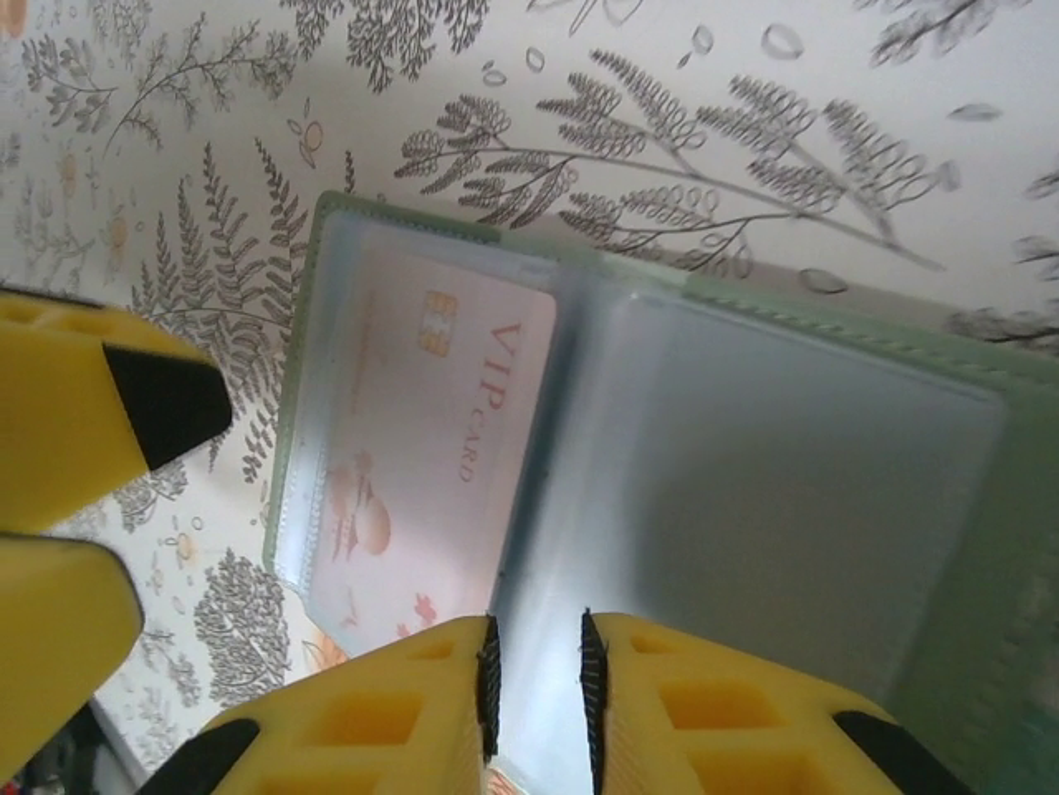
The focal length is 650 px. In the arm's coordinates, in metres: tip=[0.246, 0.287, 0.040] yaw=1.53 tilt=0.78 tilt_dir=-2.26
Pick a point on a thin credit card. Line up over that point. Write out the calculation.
Thin credit card: pixel (447, 343)
Where the gripper would land: (619, 605)
Offset right in the image ~ -0.034 m
Offset up in the image ~ 0.046 m
Image right, in the arm's axes = (cos(yaw), sin(yaw)) = (cos(1.53), sin(1.53)) = (0.041, 0.999)
Image up, in the arm's axes = (-sin(yaw), cos(yaw)) = (-0.999, 0.041)
Move = offset right * image right + offset up * image up = -0.034 * (0.041, 0.999) + 0.046 * (-0.999, 0.041) = (-0.047, -0.032) m
Target = tip + move = (0.246, 0.287) + (-0.047, -0.032) = (0.199, 0.255) m
Length of the move = sqrt((-0.047)**2 + (-0.032)**2) = 0.057 m
Lined up already (within 0.02 m)? 0.057 >= 0.02, so no
